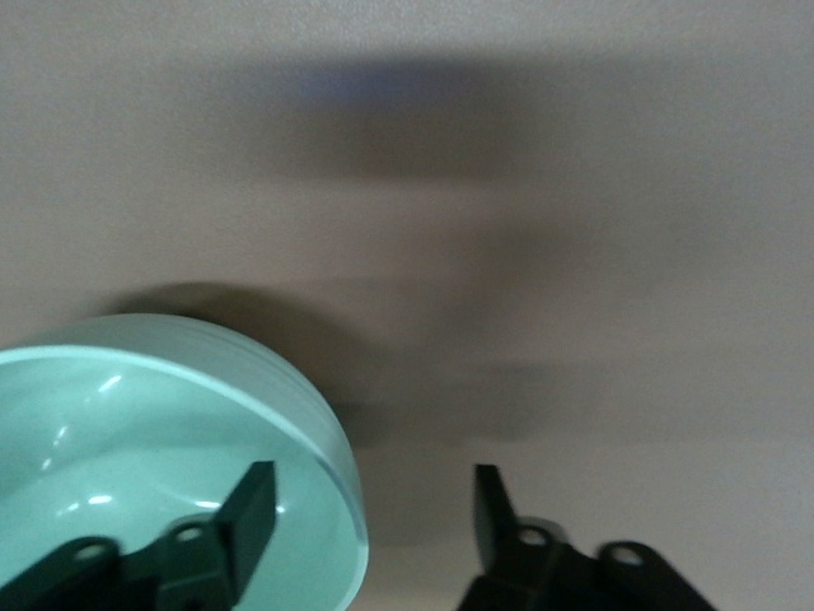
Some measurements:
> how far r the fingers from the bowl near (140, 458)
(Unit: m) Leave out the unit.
0.097
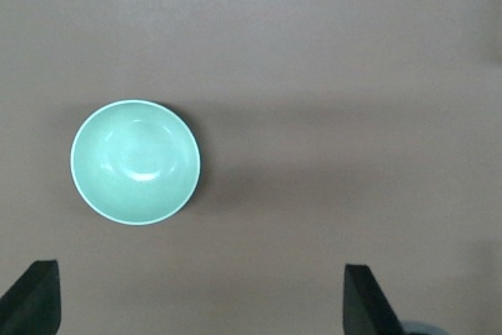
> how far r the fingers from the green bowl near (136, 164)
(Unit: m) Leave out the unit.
0.408
